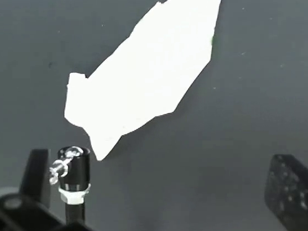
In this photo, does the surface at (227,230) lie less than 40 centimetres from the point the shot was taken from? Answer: nope
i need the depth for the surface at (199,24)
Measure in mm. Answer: approximately 540 millimetres
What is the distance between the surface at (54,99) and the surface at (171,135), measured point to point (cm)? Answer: approximately 18.4 centimetres
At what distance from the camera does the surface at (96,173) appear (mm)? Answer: approximately 640 millimetres
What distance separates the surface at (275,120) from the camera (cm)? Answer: approximately 57.2 centimetres
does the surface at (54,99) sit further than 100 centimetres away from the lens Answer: nope
